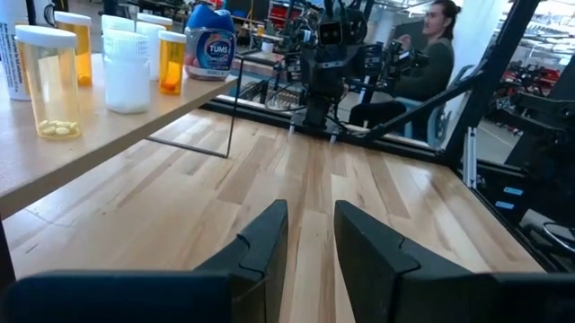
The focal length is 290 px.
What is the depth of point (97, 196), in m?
0.362
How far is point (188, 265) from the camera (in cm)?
29.7
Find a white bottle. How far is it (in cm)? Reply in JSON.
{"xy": [16, 84], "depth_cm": 21.0}
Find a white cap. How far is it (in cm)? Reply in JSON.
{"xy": [40, 36], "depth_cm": 14.9}
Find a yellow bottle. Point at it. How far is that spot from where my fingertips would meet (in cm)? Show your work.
Where the fingertips would meet: pixel (316, 214), depth: about 11.0 cm
Yellow bottle: pixel (172, 39), depth: about 28.2 cm
Forward = object depth - fingertip depth = 28.2 - 11.0 = 17.2 cm
Right of the fingertips: about -12.4 cm
Down from the fingertips: about -14.0 cm
Distance = sqrt(forward^2 + right^2 + down^2) = sqrt(17.2^2 + (-12.4)^2 + (-14.0)^2) = 25.4 cm
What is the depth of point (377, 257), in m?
0.070
